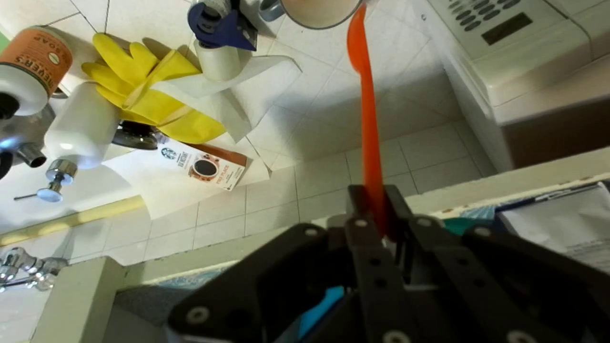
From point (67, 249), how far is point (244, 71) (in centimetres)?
61.8

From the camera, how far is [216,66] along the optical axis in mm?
487

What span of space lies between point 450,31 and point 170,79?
0.38 metres

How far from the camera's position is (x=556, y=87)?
0.30 metres

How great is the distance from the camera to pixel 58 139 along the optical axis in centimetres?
46.6

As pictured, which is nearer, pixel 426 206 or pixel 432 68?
pixel 426 206

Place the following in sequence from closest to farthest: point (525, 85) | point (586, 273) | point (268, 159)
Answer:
point (586, 273) < point (525, 85) < point (268, 159)

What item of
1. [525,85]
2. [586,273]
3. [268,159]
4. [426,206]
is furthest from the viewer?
[268,159]

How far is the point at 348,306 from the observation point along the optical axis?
8.9 centimetres

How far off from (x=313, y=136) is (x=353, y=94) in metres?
0.12

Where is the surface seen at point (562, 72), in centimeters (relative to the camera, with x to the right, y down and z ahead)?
(21.0, -8.3, 28.9)

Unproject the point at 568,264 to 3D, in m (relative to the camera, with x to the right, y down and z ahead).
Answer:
(0.077, 0.027, 0.103)

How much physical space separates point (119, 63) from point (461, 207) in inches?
18.84

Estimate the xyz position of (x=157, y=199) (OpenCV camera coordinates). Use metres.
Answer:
(-0.324, 0.057, 0.754)

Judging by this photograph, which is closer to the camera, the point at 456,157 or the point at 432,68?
the point at 432,68

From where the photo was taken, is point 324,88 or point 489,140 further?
point 324,88

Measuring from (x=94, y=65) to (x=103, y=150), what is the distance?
4.78 inches

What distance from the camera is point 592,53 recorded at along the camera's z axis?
0.917 feet

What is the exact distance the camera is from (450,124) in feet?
2.23

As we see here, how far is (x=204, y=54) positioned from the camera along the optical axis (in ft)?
1.56

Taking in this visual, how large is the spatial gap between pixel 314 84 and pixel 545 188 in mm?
409

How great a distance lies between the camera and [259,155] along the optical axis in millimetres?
705

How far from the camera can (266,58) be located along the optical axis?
1.760ft
